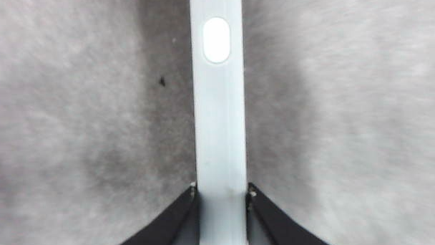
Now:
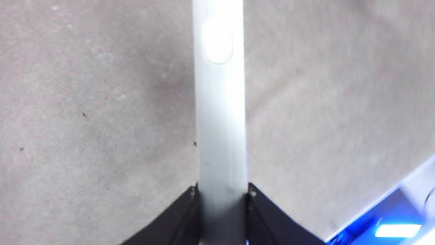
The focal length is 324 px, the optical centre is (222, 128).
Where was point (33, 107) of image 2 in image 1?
out of view
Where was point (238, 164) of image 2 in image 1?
moved
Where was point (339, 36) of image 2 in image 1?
out of view
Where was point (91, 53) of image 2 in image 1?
out of view
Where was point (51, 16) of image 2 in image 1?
out of view
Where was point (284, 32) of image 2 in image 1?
[378, 135]
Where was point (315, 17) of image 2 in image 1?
out of view
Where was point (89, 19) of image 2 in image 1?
out of view
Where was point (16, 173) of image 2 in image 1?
out of view
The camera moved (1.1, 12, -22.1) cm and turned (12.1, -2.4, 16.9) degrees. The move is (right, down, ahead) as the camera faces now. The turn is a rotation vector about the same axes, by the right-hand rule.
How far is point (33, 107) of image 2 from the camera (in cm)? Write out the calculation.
In image 1: out of view, so can't triangulate
Depth ≈ 35.6 cm
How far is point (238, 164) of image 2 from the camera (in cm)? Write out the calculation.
In image 1: it moved, so can't triangulate
Depth ≈ 11.4 cm
